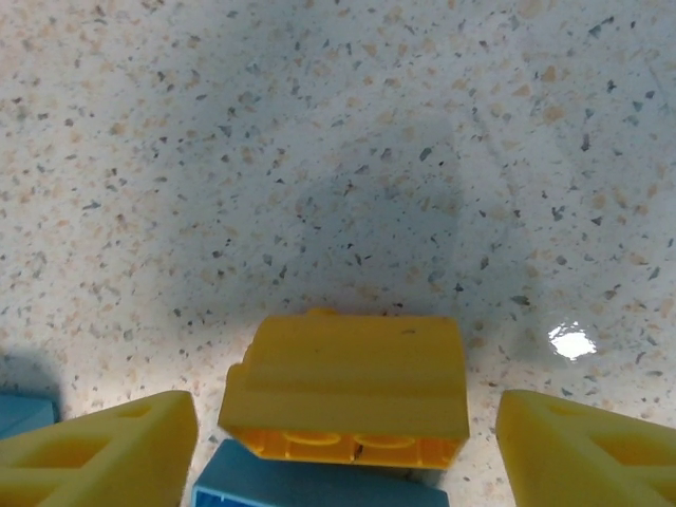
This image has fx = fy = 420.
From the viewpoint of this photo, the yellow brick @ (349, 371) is 8.2cm away.
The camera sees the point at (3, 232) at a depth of 12.0cm.
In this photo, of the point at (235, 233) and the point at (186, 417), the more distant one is the point at (235, 233).
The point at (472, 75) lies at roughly 9.5cm from the camera.
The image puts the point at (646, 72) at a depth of 9.0cm.
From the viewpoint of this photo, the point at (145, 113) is 10.7cm away.
